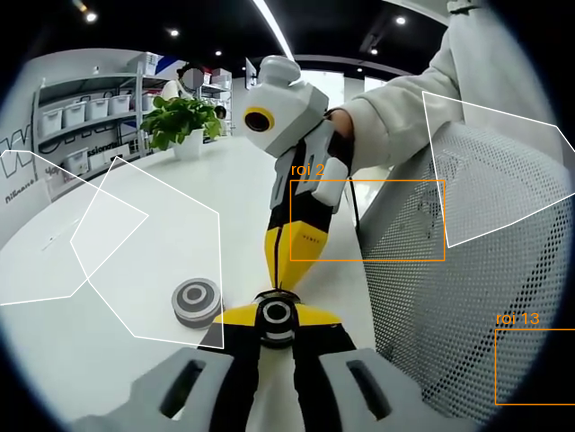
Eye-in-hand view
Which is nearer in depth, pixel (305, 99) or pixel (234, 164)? pixel (305, 99)
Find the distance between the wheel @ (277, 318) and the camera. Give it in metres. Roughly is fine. 0.12
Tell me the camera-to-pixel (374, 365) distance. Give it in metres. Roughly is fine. 0.05
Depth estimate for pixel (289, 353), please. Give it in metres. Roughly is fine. 0.11
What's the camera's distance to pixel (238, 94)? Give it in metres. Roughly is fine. 4.81
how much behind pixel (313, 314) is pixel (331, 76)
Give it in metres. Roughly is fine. 4.20
